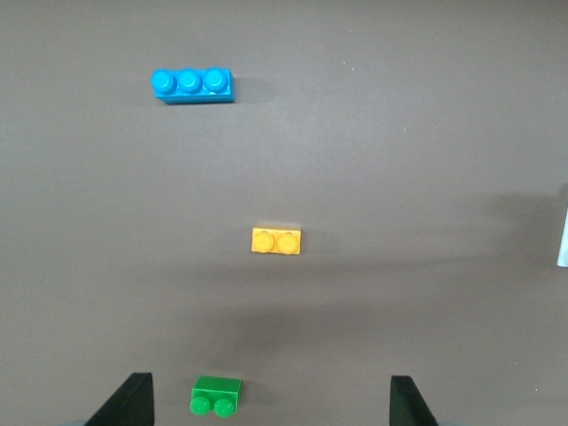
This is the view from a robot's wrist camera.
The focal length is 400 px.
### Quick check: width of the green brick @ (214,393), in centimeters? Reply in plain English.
From the image, the width of the green brick @ (214,393) is estimated at 6.7 centimeters.

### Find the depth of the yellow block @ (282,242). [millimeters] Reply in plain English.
The distance between the lens and the yellow block @ (282,242) is 518 millimeters.

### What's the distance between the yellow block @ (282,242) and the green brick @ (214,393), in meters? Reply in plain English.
Measured in 3D, the distance from the yellow block @ (282,242) to the green brick @ (214,393) is 0.232 meters.

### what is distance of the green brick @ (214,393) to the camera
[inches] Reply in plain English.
The z-distance from the camera to the green brick @ (214,393) is 21.6 inches.

